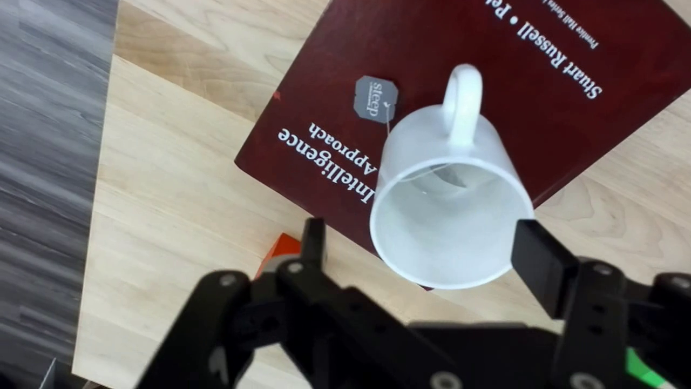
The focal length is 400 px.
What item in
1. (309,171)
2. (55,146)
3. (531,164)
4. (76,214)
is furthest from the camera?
(76,214)

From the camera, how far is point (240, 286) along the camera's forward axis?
10.7cm

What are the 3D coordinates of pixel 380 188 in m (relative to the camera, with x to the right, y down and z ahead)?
(0.017, -0.004, 0.198)

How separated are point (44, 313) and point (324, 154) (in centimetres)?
245.0

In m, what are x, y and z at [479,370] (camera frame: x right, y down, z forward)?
(0.027, 0.036, 0.083)

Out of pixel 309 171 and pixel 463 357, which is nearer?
pixel 463 357

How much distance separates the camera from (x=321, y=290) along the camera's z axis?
10.4cm

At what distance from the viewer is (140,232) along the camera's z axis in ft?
1.304

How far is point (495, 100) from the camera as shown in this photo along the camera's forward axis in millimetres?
246

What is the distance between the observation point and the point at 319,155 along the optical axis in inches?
11.08

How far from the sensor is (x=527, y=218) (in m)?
0.181

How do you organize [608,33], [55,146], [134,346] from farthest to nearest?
1. [55,146]
2. [134,346]
3. [608,33]

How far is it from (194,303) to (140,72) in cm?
27.1

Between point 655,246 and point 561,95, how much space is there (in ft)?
0.601

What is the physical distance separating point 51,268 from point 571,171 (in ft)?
7.408

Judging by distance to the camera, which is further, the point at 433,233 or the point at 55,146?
the point at 55,146

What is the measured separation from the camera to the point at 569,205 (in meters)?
0.318

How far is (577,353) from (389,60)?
20.2 centimetres

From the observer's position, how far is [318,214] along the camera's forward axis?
12.14 inches

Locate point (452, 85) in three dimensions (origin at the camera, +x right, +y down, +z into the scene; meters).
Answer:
(0.053, -0.056, 0.198)

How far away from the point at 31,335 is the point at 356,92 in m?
2.728

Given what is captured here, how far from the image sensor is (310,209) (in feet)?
1.007

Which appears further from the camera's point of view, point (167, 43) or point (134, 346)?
point (134, 346)
